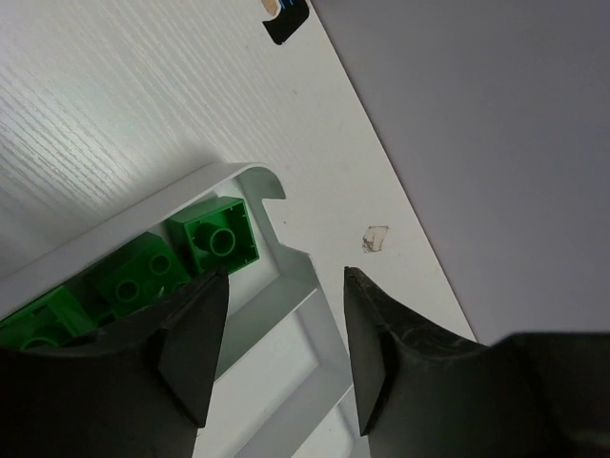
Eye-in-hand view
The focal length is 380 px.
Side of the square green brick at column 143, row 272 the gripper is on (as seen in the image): right
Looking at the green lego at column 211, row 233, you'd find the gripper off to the right in this shot.
